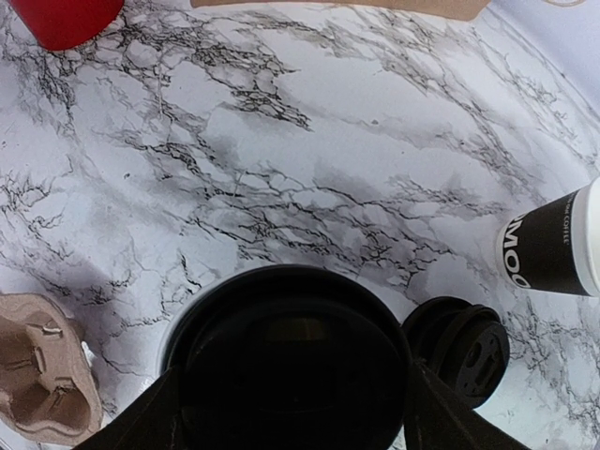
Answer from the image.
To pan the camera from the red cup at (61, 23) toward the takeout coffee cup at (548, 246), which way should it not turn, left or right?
Left.
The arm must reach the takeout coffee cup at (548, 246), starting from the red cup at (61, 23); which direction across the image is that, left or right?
Right.
